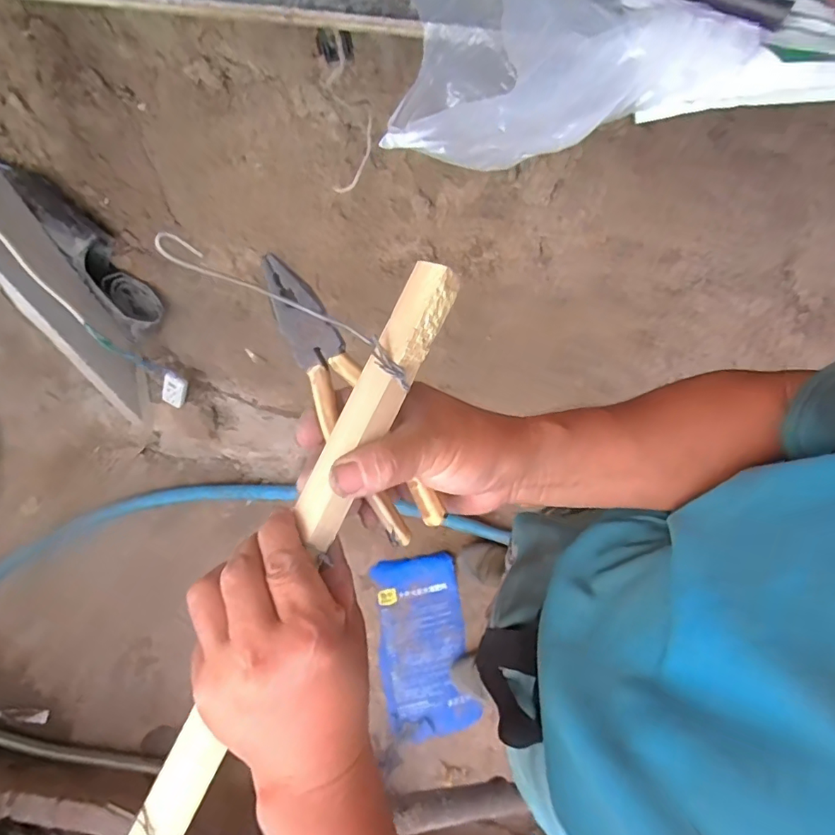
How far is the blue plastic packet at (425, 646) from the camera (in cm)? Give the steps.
Endpoints: (405, 558), (439, 737)
True size ≈ 45.8 cm
Size in the image = √((439 − 405)² + (737 − 558)²) = 182 px
Focal length ≈ 510 px
Depth = focal length × true size ÷ size in the image = 510 × 45.8 ÷ 182 = 128.3 cm
